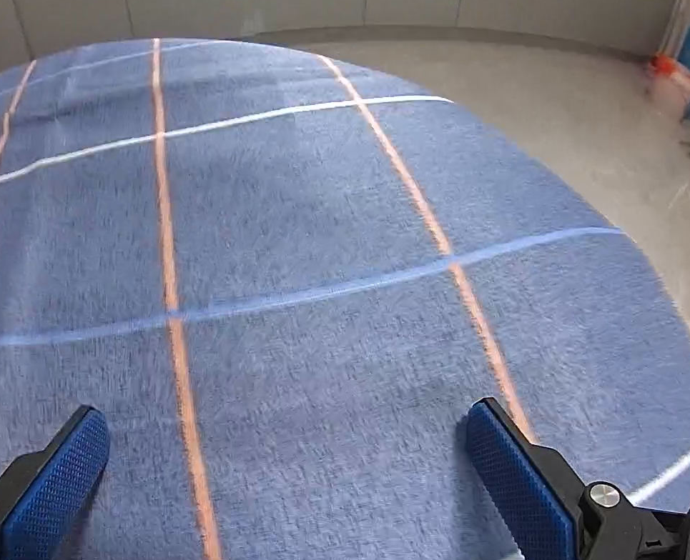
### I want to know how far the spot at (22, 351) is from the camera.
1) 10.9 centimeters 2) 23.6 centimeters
1

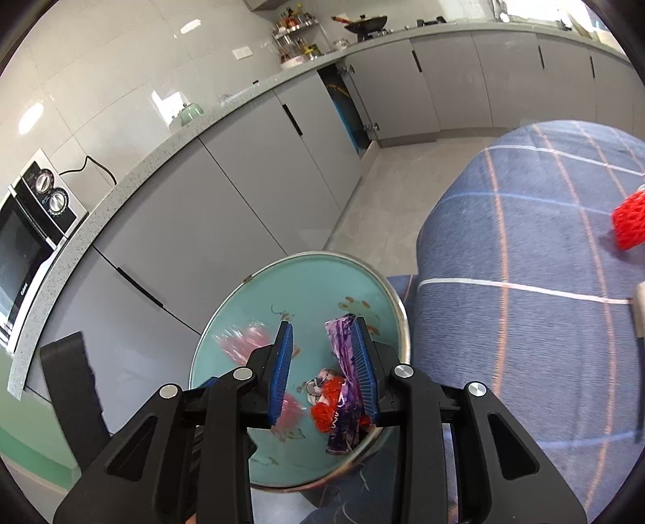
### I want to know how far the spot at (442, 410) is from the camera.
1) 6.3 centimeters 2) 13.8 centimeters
1

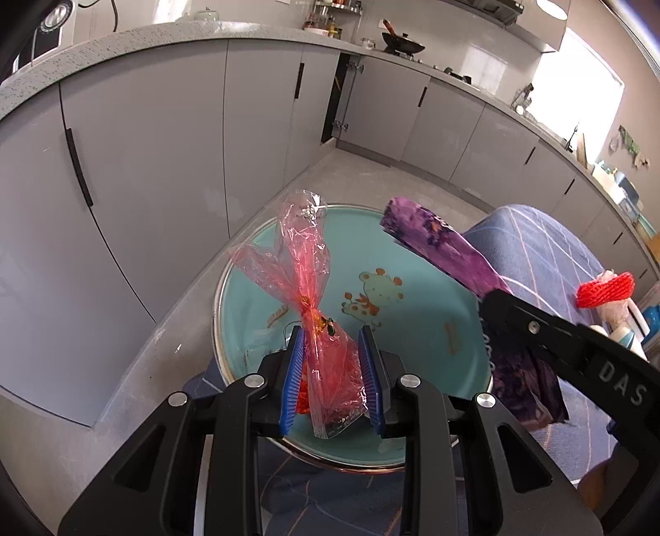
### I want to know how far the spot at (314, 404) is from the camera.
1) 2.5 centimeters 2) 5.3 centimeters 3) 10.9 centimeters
3

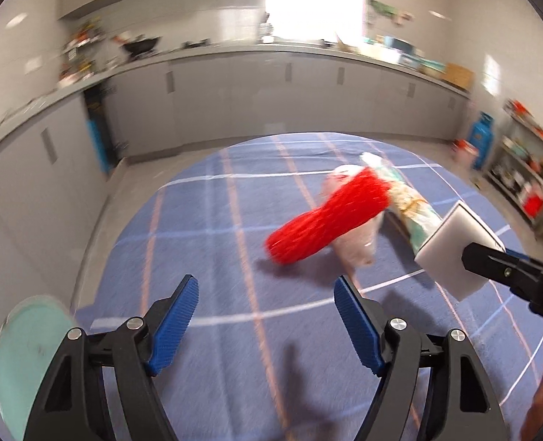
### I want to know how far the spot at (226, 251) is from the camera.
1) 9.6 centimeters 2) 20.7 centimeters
2

